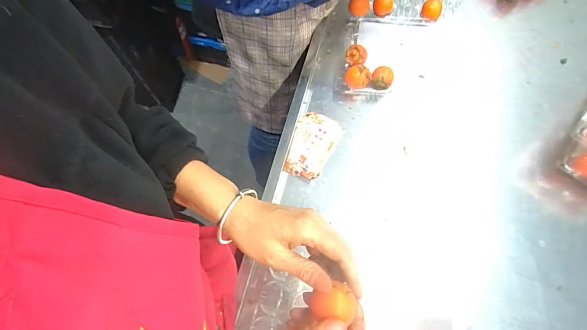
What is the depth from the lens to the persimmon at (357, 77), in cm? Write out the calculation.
Edge pixels: (343, 77), (370, 77)
Actual size across the line of sight ≈ 4.9 cm
Size in the image = 370 − 343 = 27 px
Focal length ≈ 340 px
Distance from the camera = focal length × actual size / size in the image = 340 × 4.9 / 27 = 61.7 cm
